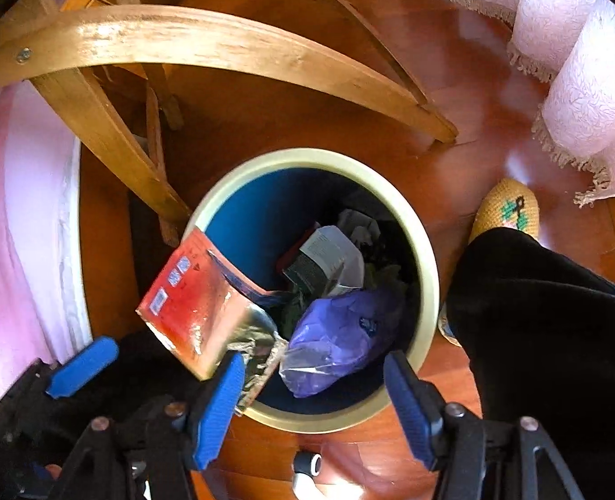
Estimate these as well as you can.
Checking: how far is pixel (100, 236) from pixel (128, 301)?
(1) 11 centimeters (2) 6 centimeters
1

Tell me which of pixel (435, 432) and pixel (100, 236) is more distant from the lens.
(1) pixel (100, 236) (2) pixel (435, 432)
1

What depth would a depth sensor at the camera report for pixel (450, 209)?
(1) 36 centimeters (2) 21 centimeters
1

